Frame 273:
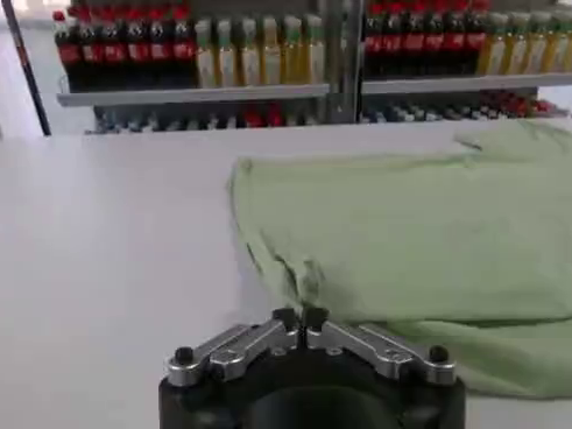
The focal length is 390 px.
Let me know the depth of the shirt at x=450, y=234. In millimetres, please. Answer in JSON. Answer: {"estimate_mm": 356}
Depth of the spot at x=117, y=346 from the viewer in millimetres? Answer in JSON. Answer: {"estimate_mm": 243}
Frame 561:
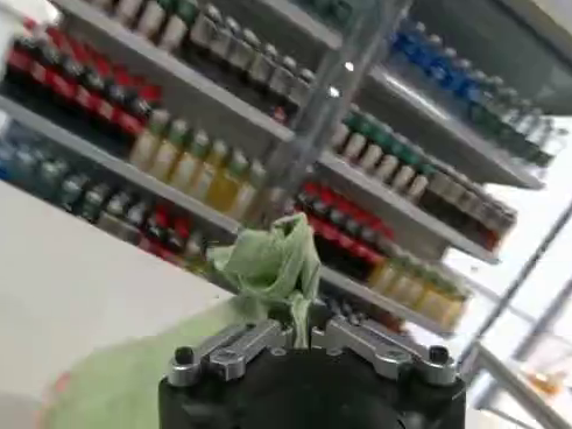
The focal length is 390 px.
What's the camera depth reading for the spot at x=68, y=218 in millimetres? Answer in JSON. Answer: {"estimate_mm": 536}
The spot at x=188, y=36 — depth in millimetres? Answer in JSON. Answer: {"estimate_mm": 1202}
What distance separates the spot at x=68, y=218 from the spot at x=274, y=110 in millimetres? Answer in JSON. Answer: {"estimate_mm": 898}
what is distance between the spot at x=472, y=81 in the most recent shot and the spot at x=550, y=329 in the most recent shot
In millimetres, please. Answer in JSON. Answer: {"estimate_mm": 2217}
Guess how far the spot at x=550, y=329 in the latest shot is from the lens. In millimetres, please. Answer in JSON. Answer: {"estimate_mm": 2760}
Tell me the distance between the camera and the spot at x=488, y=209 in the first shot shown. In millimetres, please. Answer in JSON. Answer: {"estimate_mm": 395}
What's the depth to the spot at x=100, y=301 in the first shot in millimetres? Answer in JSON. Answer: {"estimate_mm": 279}
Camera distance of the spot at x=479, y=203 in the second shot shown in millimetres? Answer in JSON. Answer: {"estimate_mm": 1510}
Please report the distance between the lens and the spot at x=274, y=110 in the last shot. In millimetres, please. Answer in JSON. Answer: {"estimate_mm": 1313}
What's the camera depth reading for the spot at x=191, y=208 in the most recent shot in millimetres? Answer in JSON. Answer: {"estimate_mm": 1275}
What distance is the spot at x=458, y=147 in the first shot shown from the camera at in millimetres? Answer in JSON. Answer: {"estimate_mm": 555}
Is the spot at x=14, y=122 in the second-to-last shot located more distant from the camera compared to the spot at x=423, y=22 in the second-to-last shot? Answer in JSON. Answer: {"estimate": true}
